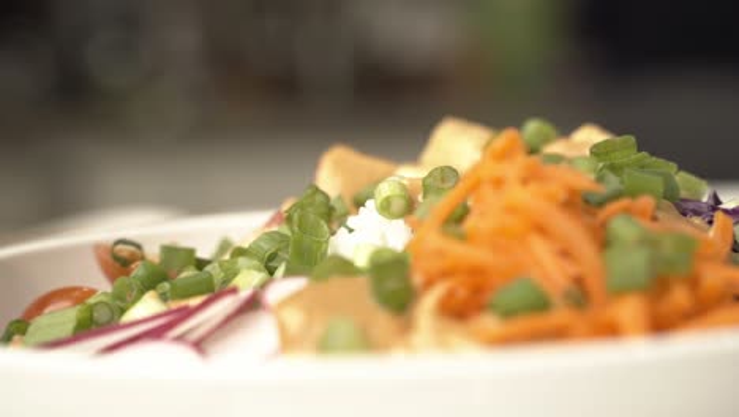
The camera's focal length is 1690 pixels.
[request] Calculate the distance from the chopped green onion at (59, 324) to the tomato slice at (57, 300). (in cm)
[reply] Just about 5.6 centimeters.
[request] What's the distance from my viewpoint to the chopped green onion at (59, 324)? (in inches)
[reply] Somewhere near 15.8 inches.
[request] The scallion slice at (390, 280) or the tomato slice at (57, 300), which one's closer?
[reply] The scallion slice is in front.
